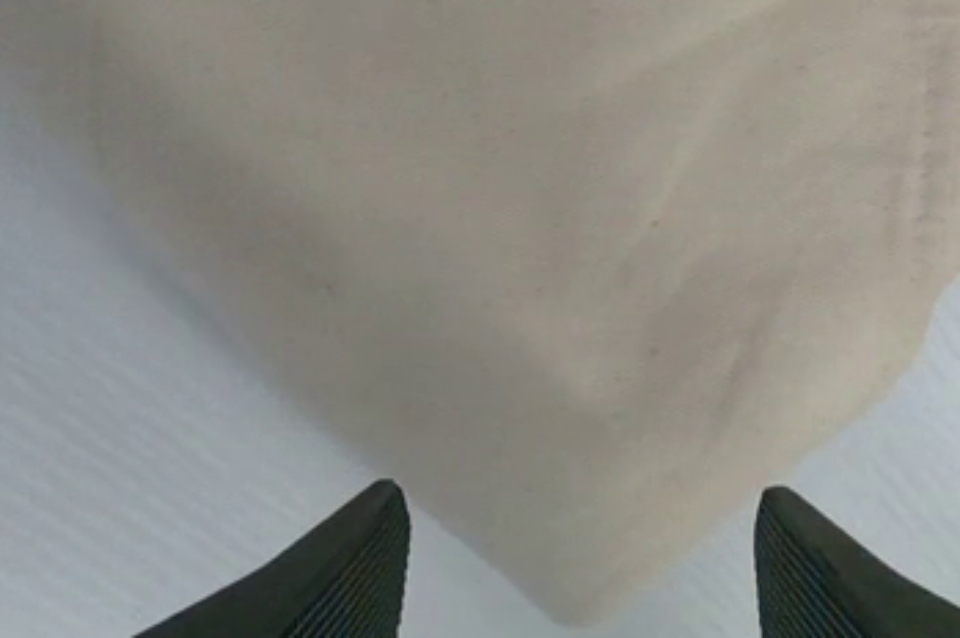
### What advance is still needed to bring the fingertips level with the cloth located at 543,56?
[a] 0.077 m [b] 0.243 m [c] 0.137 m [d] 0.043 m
[a]

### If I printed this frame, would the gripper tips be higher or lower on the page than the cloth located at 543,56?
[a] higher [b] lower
[b]

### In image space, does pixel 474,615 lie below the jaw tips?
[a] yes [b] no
[a]

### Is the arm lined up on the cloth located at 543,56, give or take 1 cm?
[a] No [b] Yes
[a]

